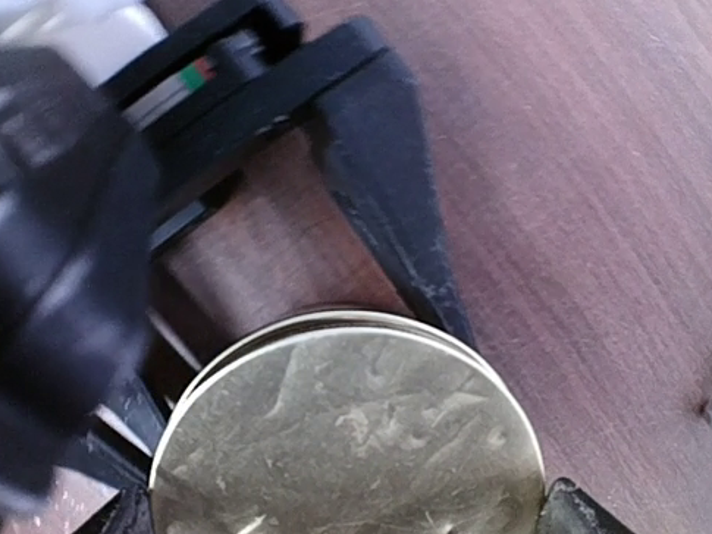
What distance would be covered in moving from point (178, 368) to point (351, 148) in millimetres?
100

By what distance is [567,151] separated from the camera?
159 mm

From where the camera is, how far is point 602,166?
0.159m

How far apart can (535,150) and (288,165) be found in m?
0.082

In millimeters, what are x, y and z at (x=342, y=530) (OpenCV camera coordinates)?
(-2, 53, 90)

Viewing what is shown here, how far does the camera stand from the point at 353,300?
0.509 ft

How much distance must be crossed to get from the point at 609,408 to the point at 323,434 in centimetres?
12.4

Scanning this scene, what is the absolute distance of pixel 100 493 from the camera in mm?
151

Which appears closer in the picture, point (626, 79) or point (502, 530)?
point (502, 530)

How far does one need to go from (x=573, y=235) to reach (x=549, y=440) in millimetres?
72

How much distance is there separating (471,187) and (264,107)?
8.9cm

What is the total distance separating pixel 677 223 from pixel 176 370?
0.187m

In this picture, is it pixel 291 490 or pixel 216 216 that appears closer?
pixel 291 490

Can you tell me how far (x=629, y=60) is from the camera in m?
0.160

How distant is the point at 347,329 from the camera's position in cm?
9.0

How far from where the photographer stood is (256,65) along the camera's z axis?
0.280ft

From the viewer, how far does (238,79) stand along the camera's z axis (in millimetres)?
84

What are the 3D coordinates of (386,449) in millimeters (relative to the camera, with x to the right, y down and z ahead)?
(6, 35, 91)

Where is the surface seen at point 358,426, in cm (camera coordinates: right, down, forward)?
(0.1, 3.0, 9.0)

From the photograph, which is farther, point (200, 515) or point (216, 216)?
point (216, 216)

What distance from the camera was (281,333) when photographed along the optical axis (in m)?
0.095
